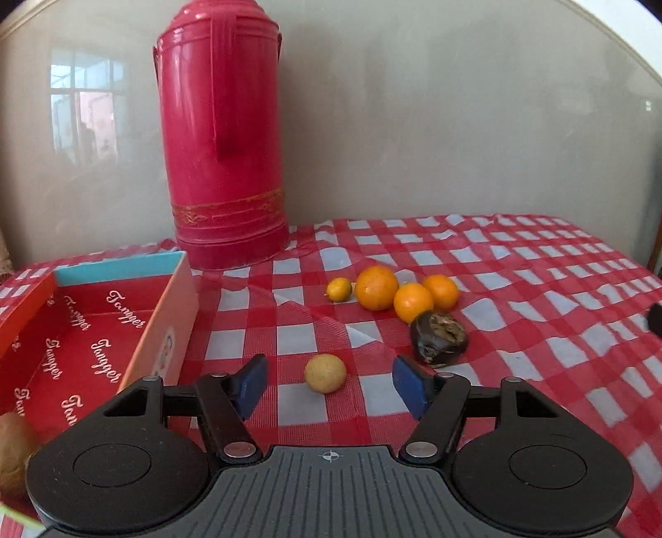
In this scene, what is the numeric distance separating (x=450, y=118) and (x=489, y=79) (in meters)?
0.119

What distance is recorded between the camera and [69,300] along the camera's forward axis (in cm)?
23.7

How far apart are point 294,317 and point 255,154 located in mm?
175

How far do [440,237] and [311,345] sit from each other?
10.41 inches

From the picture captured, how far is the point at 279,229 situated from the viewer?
0.361 m

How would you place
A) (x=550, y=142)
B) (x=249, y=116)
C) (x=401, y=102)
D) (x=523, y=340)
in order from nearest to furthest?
(x=523, y=340) → (x=249, y=116) → (x=401, y=102) → (x=550, y=142)

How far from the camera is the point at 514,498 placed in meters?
0.040

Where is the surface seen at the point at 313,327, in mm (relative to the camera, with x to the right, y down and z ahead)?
(-14, 33, 246)

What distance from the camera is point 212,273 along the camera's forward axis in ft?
1.065

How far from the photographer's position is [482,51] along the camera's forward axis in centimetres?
36.6

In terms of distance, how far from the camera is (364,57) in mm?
365

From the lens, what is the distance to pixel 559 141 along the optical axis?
17.98 inches

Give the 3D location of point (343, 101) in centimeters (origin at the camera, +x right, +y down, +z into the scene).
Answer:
(1.9, -27.2, 39.7)

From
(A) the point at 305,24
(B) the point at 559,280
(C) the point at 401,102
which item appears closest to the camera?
(B) the point at 559,280

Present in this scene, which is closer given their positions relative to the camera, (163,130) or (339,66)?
(163,130)

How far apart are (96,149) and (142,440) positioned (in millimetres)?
518

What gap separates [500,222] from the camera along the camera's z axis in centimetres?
46.6

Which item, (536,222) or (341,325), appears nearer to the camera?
(341,325)

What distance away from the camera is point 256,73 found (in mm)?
254

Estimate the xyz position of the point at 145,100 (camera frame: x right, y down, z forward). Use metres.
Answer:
(-0.279, -0.280, 0.341)

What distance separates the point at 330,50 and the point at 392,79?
10.2cm

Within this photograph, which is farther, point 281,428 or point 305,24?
point 305,24

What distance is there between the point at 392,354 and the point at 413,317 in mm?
39
